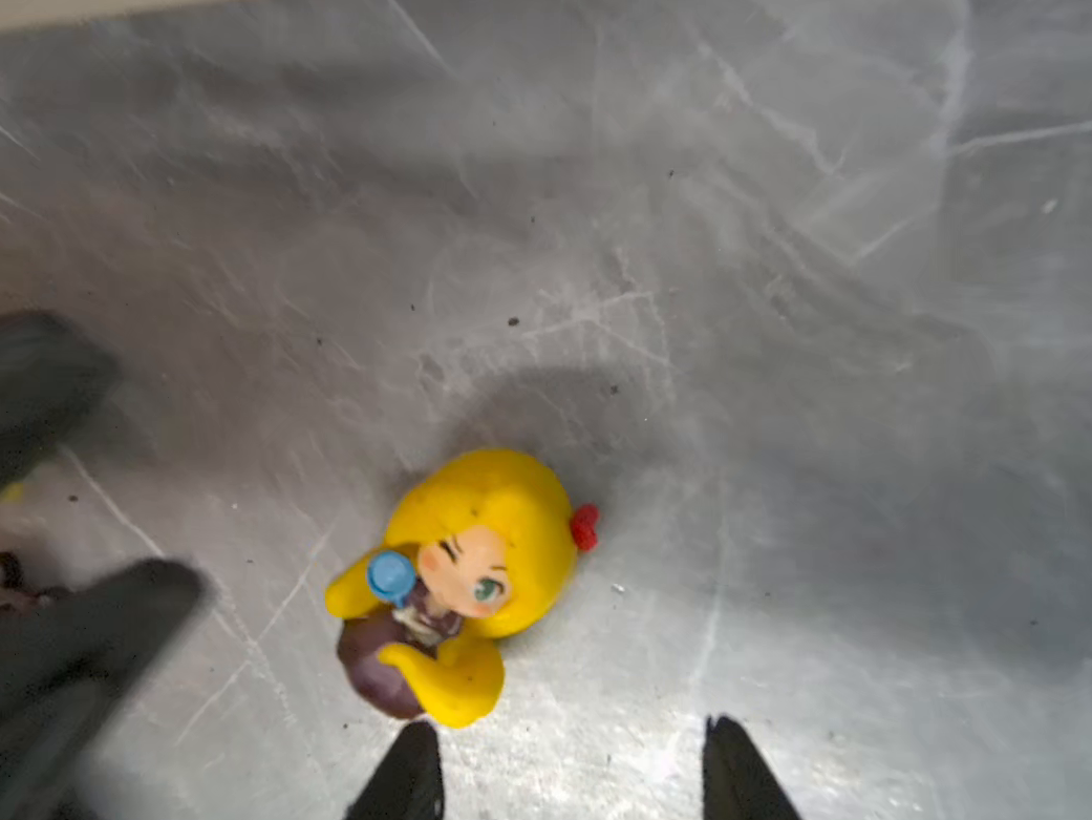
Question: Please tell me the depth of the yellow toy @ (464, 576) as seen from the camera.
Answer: about 139mm

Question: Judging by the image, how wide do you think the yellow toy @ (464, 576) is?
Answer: about 34mm

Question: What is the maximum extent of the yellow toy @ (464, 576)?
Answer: about 58mm

